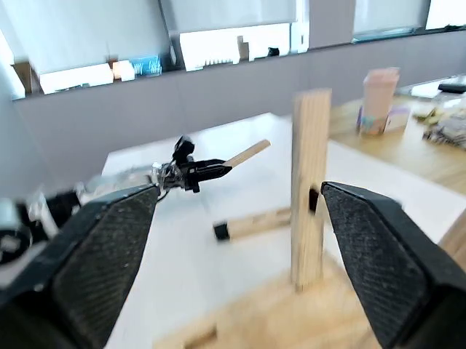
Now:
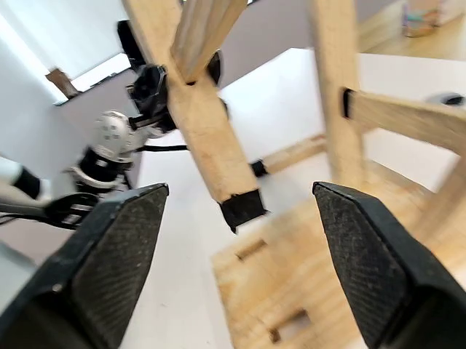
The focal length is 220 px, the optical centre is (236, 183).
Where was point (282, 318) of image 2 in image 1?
out of view
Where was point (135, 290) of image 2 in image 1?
on the gripper
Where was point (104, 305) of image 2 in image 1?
on the gripper
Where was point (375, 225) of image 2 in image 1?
on the gripper
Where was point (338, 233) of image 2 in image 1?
on the gripper
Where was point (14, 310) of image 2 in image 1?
on the gripper
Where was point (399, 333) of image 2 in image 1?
on the gripper
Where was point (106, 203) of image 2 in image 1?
on the gripper
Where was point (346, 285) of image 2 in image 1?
on the gripper
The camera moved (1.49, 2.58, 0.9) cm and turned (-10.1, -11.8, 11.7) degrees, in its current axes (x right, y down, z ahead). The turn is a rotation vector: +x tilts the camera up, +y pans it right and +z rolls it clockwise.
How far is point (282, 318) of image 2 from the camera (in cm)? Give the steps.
Same point in image 1: out of view, so can't triangulate
Estimated depth ≈ 20.9 cm
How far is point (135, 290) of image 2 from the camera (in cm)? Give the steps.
Same point in image 1: it moves with the camera, so can't triangulate
Estimated depth ≈ 7.3 cm
